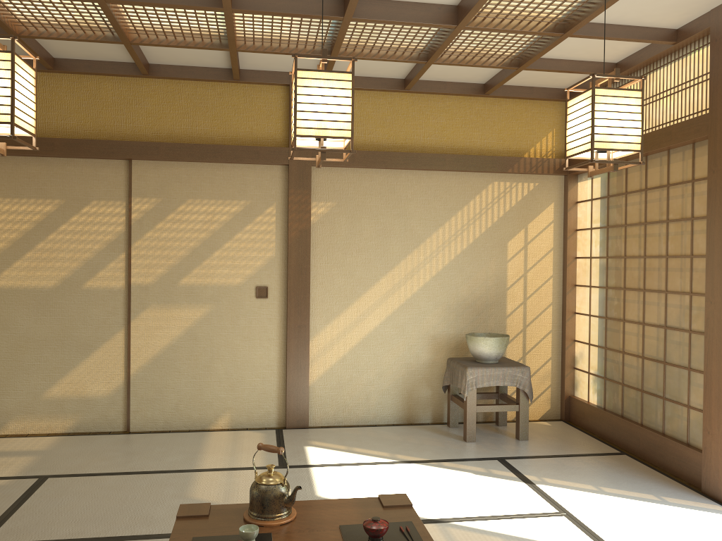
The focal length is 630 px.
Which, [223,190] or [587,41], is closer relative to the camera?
[587,41]

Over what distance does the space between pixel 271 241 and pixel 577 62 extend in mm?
2826

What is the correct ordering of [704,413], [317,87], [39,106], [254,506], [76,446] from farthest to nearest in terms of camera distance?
[39,106] > [76,446] > [704,413] > [254,506] > [317,87]

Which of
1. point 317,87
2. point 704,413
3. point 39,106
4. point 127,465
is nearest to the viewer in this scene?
point 317,87

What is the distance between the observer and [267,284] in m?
5.29

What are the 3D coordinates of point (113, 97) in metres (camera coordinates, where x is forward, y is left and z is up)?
(5.07, 2.01, 1.40)

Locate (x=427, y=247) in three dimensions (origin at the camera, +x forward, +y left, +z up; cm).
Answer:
(551, -59, 20)

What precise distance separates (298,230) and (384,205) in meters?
0.79

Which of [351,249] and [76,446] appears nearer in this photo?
[76,446]

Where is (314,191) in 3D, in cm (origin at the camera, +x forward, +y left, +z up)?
(534, 40, 68)

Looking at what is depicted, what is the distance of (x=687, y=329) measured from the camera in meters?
4.18

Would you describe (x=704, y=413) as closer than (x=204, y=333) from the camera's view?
Yes

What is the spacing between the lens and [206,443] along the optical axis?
15.7ft

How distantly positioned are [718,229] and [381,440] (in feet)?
9.19

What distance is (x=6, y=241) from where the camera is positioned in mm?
4985

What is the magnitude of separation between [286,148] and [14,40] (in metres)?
3.17

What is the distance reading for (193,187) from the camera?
5.19 m

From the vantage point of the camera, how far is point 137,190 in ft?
16.8

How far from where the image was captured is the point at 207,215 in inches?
205

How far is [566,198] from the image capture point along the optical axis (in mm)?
5655

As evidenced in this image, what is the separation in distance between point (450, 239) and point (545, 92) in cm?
157

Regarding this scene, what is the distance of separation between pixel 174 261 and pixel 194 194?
1.92 ft

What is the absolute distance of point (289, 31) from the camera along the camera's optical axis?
4.18 metres
